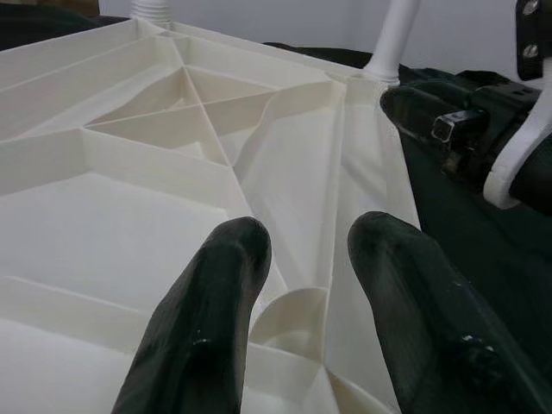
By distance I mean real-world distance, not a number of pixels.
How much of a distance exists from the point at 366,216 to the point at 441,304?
39 millimetres

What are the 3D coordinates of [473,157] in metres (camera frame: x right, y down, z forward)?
(0.102, -0.026, 0.185)

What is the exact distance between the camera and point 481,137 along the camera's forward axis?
18.1 cm

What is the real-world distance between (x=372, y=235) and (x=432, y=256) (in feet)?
0.057

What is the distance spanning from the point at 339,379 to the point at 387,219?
0.195 feet

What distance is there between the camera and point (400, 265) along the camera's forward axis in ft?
0.235

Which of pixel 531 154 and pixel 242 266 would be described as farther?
pixel 531 154

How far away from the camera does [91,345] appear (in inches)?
4.97

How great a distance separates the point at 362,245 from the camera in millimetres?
90

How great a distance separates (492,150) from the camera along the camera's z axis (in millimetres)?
178

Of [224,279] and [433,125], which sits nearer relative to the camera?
[224,279]

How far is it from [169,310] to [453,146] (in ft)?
0.560

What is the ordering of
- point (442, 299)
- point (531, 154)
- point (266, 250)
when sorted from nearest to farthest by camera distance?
point (442, 299), point (266, 250), point (531, 154)

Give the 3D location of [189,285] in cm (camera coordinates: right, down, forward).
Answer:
(-1.7, 1.5, 6.6)

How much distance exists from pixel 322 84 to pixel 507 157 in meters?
0.198

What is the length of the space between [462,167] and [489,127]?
0.078ft

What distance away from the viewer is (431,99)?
199 mm

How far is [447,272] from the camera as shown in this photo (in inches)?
2.65

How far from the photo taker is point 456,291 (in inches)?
2.48

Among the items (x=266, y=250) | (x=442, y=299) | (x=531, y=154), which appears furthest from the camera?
(x=531, y=154)

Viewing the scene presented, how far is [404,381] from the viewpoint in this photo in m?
0.068

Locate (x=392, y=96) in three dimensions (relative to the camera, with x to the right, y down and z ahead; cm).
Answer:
(7.1, -6.9, 21.9)
